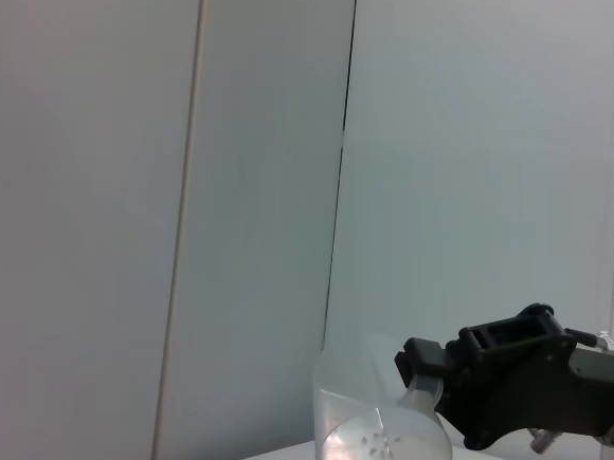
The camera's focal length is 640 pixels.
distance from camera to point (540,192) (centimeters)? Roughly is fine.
85 cm

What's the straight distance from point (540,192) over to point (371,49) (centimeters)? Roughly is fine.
34 cm

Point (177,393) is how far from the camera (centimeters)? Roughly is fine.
67 cm

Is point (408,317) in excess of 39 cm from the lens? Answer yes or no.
yes

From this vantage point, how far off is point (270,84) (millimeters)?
799 mm

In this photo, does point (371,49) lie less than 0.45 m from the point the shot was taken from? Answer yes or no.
no

